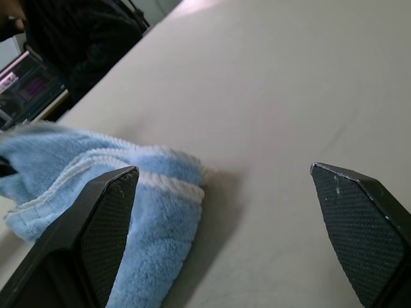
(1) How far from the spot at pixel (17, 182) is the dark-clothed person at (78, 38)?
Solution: around 0.826m
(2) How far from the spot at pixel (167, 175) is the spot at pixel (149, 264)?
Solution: around 0.050m
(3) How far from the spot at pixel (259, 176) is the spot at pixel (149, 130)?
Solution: around 0.171m
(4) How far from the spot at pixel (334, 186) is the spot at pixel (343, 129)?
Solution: around 0.080m
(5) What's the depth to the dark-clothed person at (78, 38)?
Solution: around 0.867m
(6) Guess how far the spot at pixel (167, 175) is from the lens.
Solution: around 0.155m
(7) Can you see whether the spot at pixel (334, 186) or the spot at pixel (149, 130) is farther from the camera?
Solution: the spot at pixel (149, 130)
